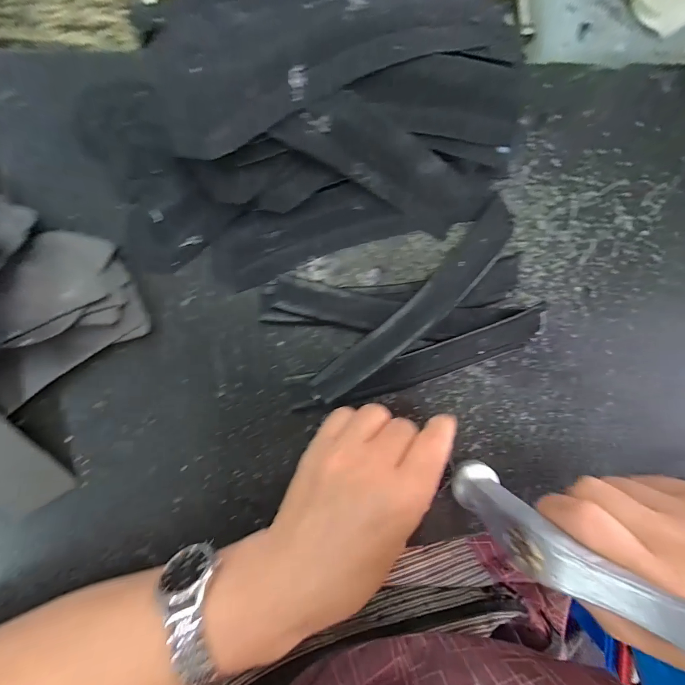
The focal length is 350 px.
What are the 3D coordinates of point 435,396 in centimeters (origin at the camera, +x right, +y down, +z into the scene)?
(6.0, 3.6, 22.6)

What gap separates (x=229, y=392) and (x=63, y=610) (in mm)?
144

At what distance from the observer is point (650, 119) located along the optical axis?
9.36 inches

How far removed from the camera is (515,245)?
8.99 inches

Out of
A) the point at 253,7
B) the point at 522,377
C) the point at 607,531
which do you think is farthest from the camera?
the point at 522,377

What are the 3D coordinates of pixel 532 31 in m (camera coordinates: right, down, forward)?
(0.123, -0.201, 0.240)

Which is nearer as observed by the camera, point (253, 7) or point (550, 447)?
point (253, 7)

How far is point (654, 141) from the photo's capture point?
0.788 ft

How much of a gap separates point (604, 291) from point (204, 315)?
0.862 feet

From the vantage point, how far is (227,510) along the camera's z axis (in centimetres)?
20.9

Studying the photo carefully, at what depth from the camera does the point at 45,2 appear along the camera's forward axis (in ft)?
0.685

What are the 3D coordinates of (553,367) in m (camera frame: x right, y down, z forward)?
(0.143, 0.018, 0.236)

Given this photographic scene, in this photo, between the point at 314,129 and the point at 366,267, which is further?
the point at 366,267

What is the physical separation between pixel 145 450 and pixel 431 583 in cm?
24.8

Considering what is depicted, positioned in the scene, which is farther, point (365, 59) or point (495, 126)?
point (495, 126)

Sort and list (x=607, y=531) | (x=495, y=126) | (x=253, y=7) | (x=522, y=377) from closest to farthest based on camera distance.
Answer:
1. (x=607, y=531)
2. (x=253, y=7)
3. (x=495, y=126)
4. (x=522, y=377)

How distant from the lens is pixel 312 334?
0.698ft

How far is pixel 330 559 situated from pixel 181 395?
121 mm

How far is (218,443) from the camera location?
20.6 cm

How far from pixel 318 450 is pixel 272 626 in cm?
7.9

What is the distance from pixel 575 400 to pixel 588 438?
0.031 meters

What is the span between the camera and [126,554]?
0.665 feet

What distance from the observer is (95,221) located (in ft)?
0.616
